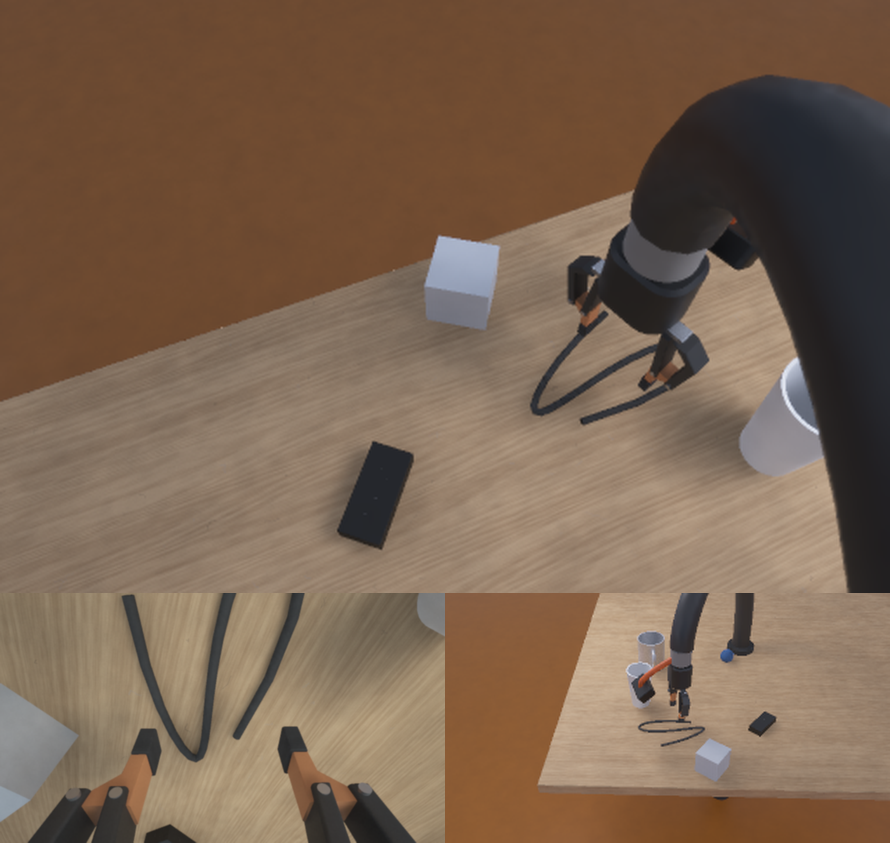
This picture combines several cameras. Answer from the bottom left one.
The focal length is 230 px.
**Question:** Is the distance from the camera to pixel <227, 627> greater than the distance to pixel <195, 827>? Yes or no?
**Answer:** no

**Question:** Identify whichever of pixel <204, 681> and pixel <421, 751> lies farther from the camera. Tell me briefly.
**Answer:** My answer is pixel <421, 751>.

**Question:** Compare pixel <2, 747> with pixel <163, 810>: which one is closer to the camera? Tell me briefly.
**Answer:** Pixel <2, 747> is closest.

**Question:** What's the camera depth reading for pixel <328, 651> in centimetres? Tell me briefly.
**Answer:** 15.0 cm from the camera.

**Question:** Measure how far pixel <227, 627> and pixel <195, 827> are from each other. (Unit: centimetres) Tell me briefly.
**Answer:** Somewhere around 23.5 cm.

